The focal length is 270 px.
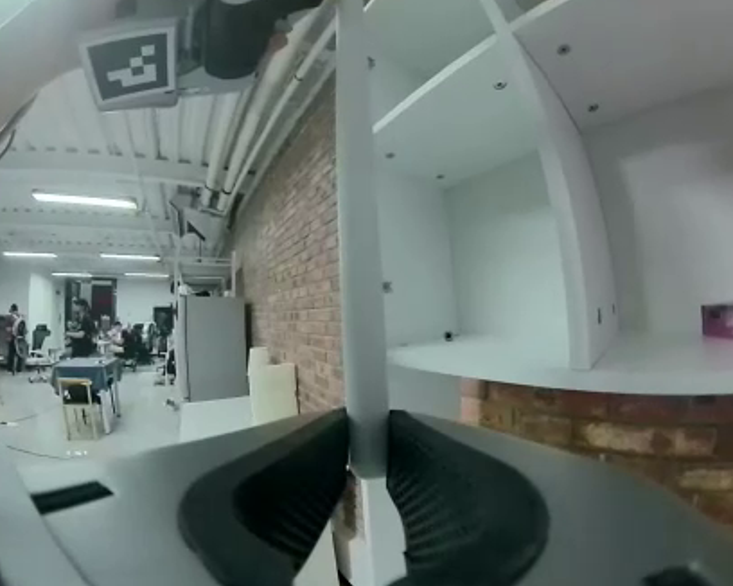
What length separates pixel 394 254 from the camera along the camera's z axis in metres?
0.43

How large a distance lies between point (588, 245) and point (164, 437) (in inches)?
146.71

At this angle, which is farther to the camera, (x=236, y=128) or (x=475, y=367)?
(x=236, y=128)

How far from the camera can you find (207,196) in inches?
93.33

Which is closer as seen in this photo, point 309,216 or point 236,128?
point 309,216

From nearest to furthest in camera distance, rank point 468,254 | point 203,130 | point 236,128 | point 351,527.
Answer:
1. point 468,254
2. point 351,527
3. point 236,128
4. point 203,130

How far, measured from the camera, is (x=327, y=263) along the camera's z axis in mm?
1128

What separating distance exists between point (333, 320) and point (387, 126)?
2.751ft

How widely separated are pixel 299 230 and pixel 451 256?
3.463ft

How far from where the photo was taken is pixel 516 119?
0.30m

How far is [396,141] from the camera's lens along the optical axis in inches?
14.68

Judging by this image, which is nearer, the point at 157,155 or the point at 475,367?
the point at 475,367

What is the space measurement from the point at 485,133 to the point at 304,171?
4.004 ft

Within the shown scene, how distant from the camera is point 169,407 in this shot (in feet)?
10.96

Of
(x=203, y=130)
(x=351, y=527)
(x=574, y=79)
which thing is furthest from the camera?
(x=203, y=130)

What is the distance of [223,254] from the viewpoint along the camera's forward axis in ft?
12.99

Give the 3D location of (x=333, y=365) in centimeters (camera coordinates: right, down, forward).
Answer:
(-13.7, 29.9, 109.4)

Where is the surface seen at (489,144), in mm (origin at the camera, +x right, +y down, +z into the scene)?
(192, -231, 369)

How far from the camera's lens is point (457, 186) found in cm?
50.0

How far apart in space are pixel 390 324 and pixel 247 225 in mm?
2575

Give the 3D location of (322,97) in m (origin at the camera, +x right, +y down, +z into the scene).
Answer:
(-0.237, -1.027, 1.236)

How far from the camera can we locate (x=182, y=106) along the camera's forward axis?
1.63m

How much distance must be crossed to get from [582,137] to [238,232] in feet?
10.75
